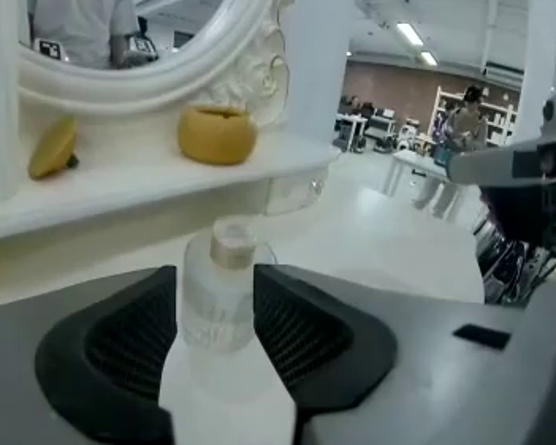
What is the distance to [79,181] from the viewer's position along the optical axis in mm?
163

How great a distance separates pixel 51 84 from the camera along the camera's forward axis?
0.131 meters

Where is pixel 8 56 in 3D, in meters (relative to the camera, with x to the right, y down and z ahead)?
(-0.173, -0.097, 0.065)

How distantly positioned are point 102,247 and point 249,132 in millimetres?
216

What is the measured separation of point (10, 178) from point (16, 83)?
2.94 inches

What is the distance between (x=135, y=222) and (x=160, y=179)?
0.344ft

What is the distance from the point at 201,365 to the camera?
176mm

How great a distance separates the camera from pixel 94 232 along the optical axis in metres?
0.233

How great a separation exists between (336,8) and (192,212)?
640 mm

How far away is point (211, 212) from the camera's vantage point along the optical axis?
337mm

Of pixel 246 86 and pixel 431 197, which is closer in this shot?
pixel 246 86

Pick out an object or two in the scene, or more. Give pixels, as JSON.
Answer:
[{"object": "bottle", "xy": [222, 293]}]

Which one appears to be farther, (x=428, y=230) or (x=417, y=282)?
(x=428, y=230)

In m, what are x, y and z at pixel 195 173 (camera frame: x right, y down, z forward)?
(-0.084, -0.049, 0.234)

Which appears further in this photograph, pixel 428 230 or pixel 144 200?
pixel 428 230

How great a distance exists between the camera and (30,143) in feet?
0.461

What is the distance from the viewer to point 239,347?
19.8cm

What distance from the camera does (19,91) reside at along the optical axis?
0.361ft
